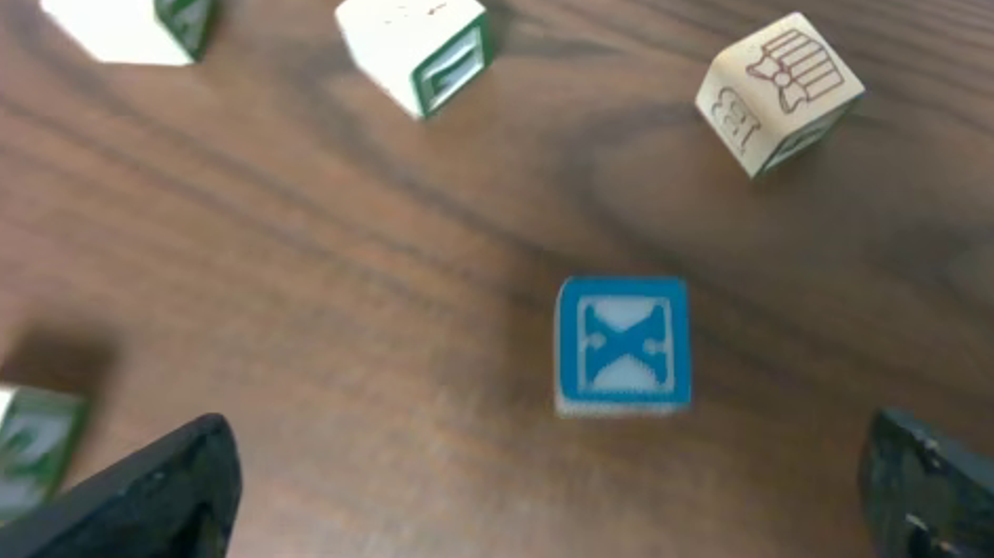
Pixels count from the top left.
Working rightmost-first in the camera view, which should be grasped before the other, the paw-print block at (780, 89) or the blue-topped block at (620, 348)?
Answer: the paw-print block
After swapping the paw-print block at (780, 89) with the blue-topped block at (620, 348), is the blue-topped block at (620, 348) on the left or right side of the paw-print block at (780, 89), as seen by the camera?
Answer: right
